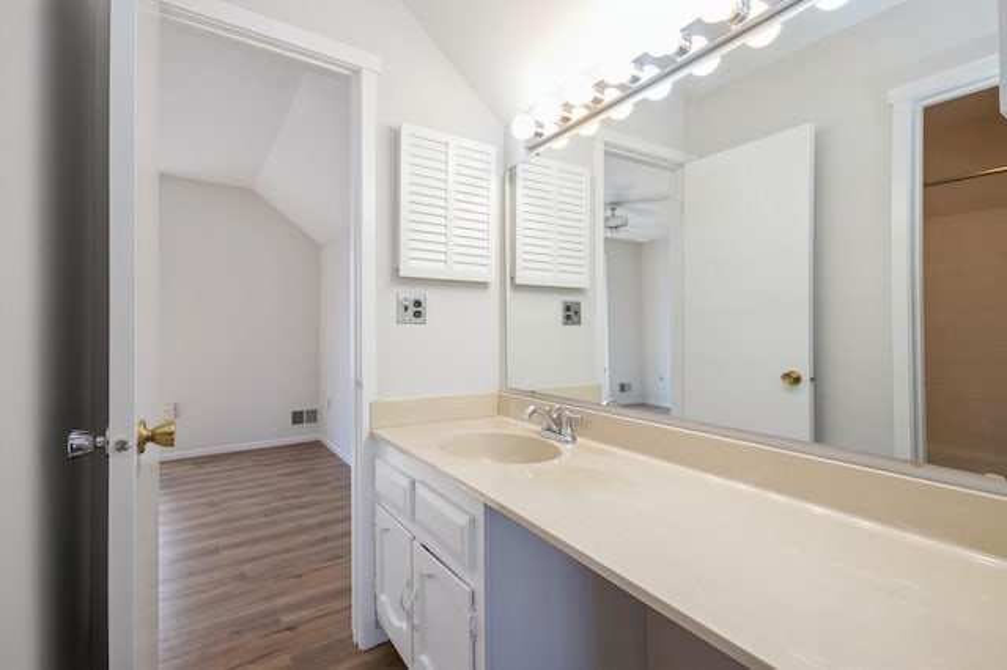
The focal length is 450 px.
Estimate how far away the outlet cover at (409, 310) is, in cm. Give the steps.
Edges: (411, 293), (411, 324)
Physical size: about 11.6 cm
Apparent size = 324 - 293 = 31 px
Depth = focal length * physical size / apparent size = 450 * 11.6 / 31 = 168.4 cm
